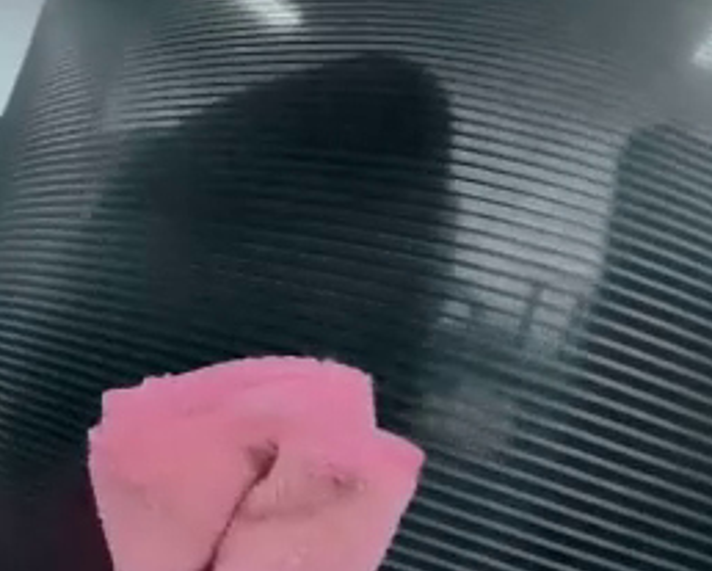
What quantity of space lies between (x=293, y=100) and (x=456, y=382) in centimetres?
9.5

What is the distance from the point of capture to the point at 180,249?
11.9 cm

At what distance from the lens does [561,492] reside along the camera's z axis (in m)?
0.09

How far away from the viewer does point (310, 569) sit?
8.1cm

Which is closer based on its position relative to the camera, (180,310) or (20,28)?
(180,310)

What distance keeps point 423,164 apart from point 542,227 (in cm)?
3.5

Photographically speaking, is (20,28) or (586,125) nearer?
(586,125)

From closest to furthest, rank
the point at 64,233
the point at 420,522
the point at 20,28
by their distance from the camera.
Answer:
the point at 420,522, the point at 64,233, the point at 20,28

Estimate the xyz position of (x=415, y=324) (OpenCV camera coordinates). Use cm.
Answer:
(1.5, 0.9, 10.5)

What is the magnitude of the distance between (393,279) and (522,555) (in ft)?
0.25

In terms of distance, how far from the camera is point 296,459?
9.1 cm

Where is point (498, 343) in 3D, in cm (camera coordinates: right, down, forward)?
(3.5, 1.3, 10.2)

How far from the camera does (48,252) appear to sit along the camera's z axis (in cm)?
12.7

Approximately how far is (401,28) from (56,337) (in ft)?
0.50

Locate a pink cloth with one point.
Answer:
(249, 514)

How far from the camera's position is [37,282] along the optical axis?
12.3 centimetres

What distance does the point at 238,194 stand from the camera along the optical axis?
4.81 inches

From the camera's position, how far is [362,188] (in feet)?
0.39
